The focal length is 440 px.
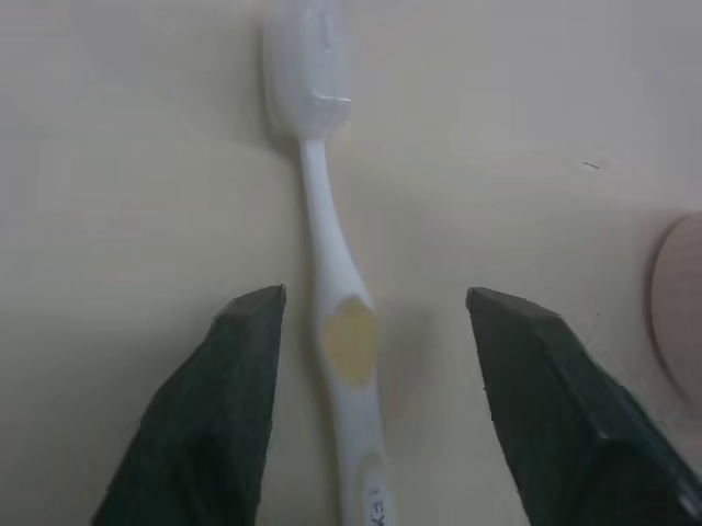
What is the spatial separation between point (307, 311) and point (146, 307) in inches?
1.48

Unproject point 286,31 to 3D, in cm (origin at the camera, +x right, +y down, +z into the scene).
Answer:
(-1.6, -5.8, 10.8)

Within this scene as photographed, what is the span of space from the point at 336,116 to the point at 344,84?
1.1 cm

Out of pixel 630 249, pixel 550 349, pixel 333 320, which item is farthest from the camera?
pixel 630 249

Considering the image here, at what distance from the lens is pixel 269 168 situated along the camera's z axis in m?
0.113

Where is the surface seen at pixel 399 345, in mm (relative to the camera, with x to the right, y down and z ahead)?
(13, 22, 114)

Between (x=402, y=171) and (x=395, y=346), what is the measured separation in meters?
0.049

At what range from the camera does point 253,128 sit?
4.46 inches

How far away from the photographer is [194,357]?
0.222 ft

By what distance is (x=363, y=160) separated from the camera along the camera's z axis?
0.119 meters

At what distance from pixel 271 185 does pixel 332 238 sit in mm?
22

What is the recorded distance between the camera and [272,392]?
0.091 meters

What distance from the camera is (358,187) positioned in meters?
0.118

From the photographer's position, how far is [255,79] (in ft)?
0.377

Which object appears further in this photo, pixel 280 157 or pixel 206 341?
pixel 280 157

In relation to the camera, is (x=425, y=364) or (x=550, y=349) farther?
(x=425, y=364)

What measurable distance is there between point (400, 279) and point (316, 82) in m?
0.055

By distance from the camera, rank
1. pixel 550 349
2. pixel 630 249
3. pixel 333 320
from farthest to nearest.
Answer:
1. pixel 630 249
2. pixel 333 320
3. pixel 550 349

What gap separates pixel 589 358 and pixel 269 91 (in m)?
0.093

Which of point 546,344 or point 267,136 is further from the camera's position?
point 267,136

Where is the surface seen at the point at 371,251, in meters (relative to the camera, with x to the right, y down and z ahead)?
(0.006, -0.003, 0.116)

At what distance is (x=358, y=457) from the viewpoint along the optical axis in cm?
9.9

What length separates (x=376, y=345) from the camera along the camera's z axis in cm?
11.3
